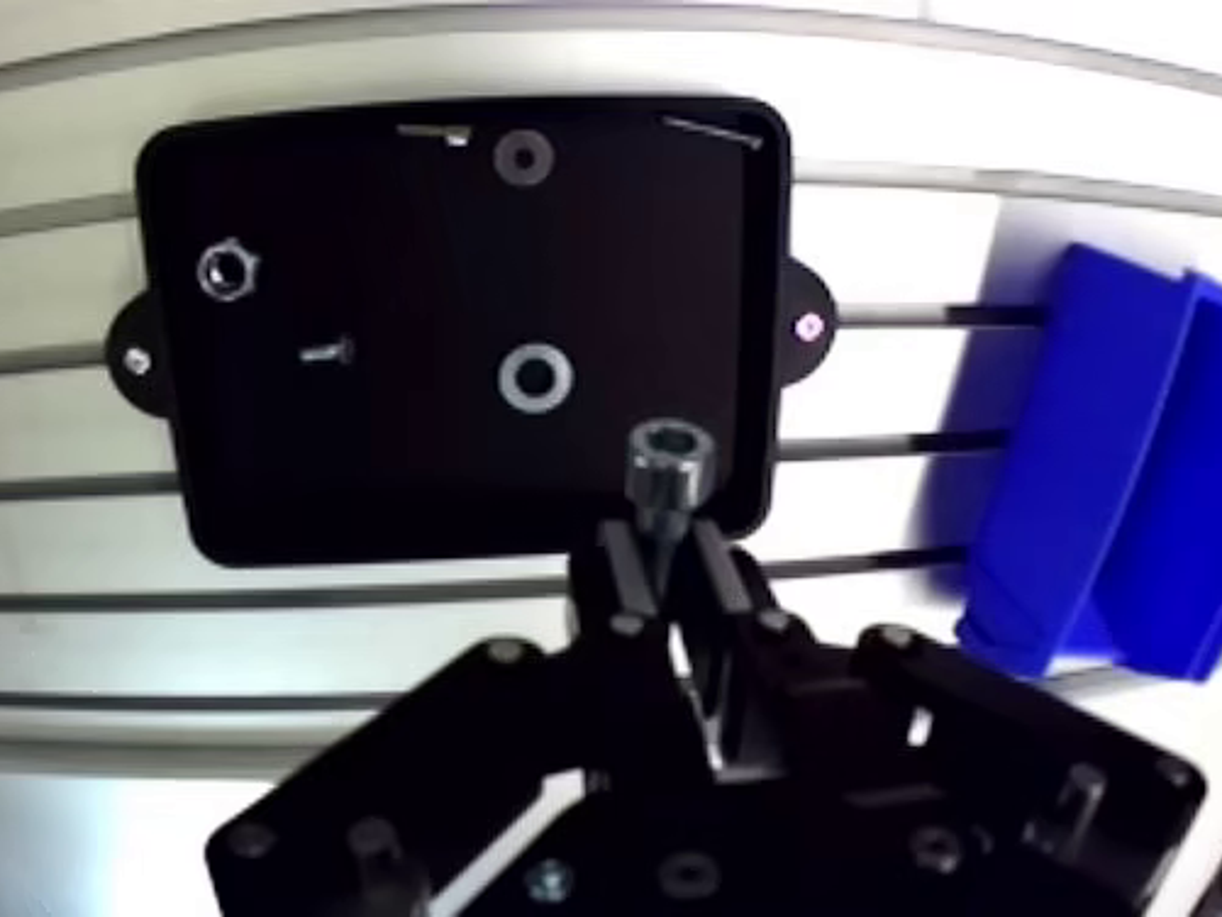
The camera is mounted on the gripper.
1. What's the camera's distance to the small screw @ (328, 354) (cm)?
29 cm
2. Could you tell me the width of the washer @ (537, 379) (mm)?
25 mm
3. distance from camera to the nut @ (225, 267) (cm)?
28 cm
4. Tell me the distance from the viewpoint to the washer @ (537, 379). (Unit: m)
0.30 m
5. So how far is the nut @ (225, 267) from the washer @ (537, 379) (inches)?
4 in
